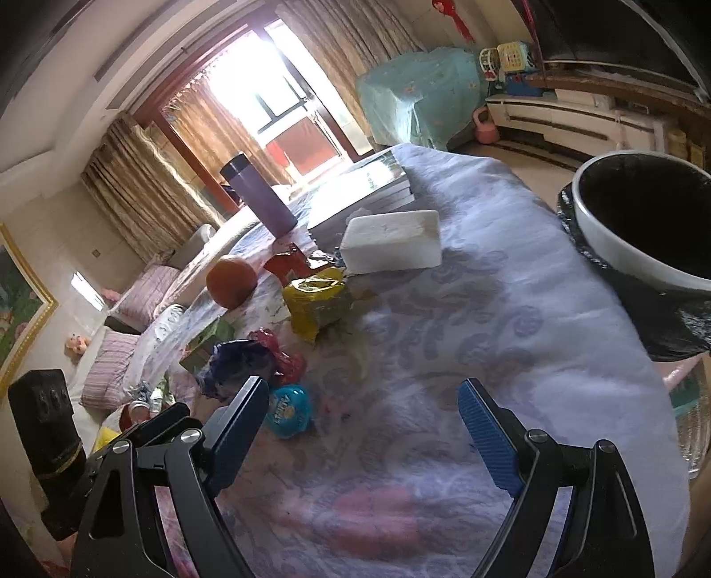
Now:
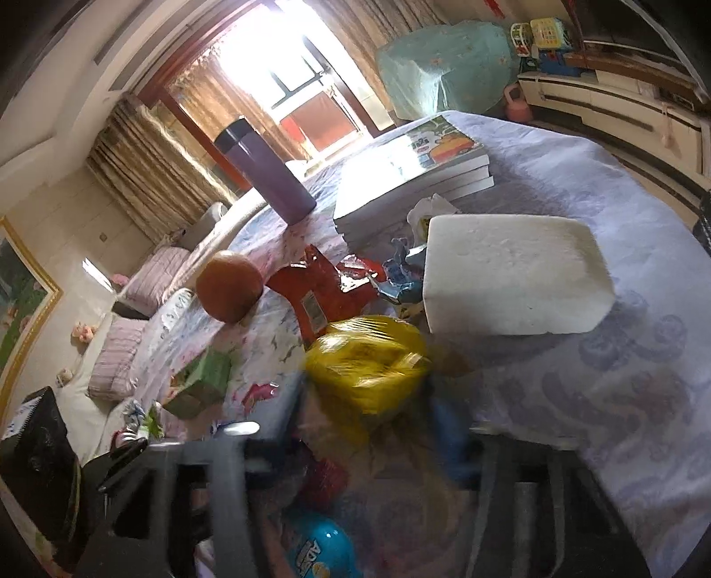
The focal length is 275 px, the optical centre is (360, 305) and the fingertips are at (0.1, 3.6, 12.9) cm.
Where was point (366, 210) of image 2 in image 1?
[330, 221]
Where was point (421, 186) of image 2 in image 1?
[366, 204]
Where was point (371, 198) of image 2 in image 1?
[333, 214]
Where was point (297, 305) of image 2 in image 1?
[283, 279]
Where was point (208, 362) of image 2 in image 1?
[220, 324]
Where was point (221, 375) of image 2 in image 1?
[228, 336]
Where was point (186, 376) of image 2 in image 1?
[200, 339]
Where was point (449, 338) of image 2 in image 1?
[364, 281]
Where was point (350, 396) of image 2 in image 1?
[305, 303]
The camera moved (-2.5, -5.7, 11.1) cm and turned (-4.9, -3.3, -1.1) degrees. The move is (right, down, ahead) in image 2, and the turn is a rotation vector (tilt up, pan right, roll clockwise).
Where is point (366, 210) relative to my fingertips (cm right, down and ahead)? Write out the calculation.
Match in image 1: (330, 221)
Lens distortion: too large to triangulate
Estimated depth ≈ 23.2 cm
Right of the camera ≈ 0.5 cm
Down from the camera ≈ -8.4 cm
Offset = (right, down, depth) - fingertips = (0.5, -8.4, 23.2) - (0.1, 3.6, 12.9) = (0.4, -12.0, 10.3) cm
Would the fingertips close on that exact spot? no
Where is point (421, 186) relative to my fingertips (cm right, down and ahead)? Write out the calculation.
Match in image 1: (366, 204)
Lens distortion: too large to triangulate
Estimated depth ≈ 21.4 cm
Right of the camera ≈ 5.2 cm
Down from the camera ≈ -10.0 cm
Offset = (right, down, depth) - fingertips = (5.2, -10.0, 21.4) - (0.1, 3.6, 12.9) = (5.1, -13.6, 8.5) cm
Would the fingertips close on that exact spot? no
